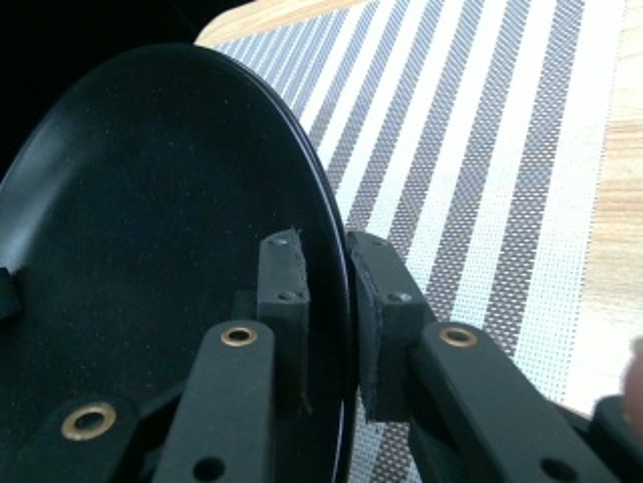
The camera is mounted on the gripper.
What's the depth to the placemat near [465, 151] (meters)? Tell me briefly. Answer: It's 0.193 m away.
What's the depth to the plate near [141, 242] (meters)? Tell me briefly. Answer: It's 0.177 m away.
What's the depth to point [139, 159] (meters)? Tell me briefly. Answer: It's 0.181 m away.
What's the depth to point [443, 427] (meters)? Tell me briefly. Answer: It's 0.068 m away.
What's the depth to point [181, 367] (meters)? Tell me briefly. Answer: It's 0.152 m away.
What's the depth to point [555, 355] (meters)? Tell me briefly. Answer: It's 0.139 m away.
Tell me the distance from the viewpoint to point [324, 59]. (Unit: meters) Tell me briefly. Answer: Its depth is about 0.279 m.
